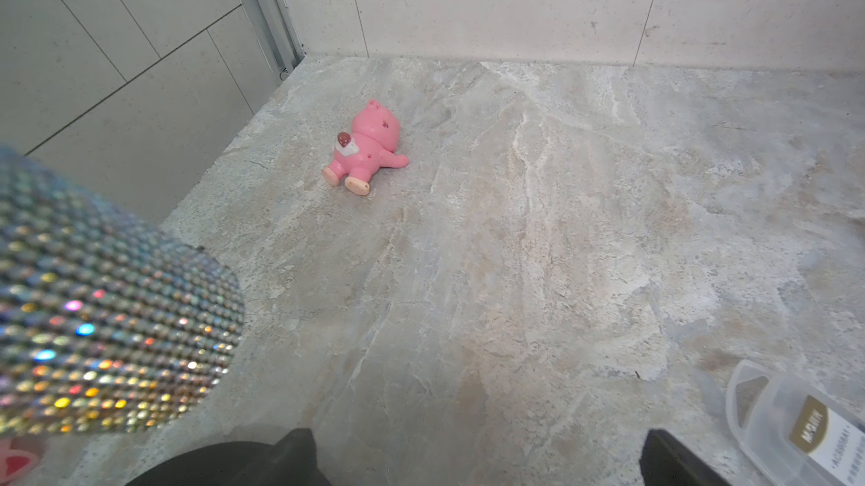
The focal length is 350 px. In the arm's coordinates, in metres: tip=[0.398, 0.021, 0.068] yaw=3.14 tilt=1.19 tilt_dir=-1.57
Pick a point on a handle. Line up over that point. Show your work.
Handle: at (749, 371)
Spot straight below the gripper: (483, 479)
Error right in the picture ≈ 0.127 m
Error up in the picture ≈ 0.040 m
Picture right, in the arm's axes = (cos(yaw), sin(yaw)) = (cos(3.14), sin(3.14)) = (-1.000, 0.002)
Picture up, in the arm's axes = (-sin(yaw), cos(yaw)) = (-0.002, -1.000)
Move = error right · picture right + error up · picture up = 0.127 · (-1.000, 0.002) + 0.040 · (-0.002, -1.000) = (-0.127, -0.040) m
Goal = tip + move = (0.398, 0.021) + (-0.127, -0.040) = (0.271, -0.019) m
Distance to move = √((-0.127)² + (-0.040)²) = 0.133 m
Lined up before the move (within 0.02 m)? 0.133 ≥ 0.02, so no
